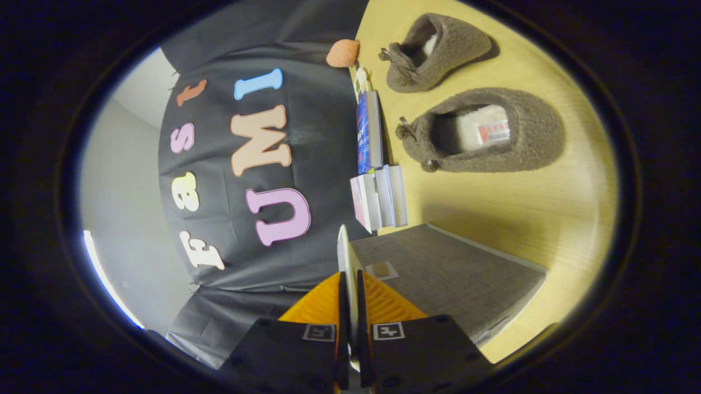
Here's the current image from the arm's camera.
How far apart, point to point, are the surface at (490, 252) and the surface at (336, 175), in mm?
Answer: I'd say 746 millimetres.
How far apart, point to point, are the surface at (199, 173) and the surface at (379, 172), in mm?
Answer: I'd say 920 millimetres.
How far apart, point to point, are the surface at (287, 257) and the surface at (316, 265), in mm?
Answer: I'd say 159 millimetres.
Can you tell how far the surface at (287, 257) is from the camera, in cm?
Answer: Looks like 85.4 centimetres.
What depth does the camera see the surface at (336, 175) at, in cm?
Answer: Roughly 84.8 centimetres.
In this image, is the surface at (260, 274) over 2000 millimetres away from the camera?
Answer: No
